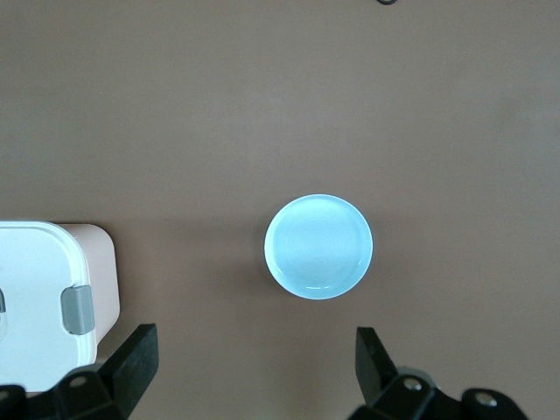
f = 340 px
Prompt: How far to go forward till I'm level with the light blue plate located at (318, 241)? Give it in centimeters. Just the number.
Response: 41.9

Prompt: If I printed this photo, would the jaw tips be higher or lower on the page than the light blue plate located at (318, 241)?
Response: lower

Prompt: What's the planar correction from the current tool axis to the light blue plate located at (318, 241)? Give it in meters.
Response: right: 0.077, down: 0.040

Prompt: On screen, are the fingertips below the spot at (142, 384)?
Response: no

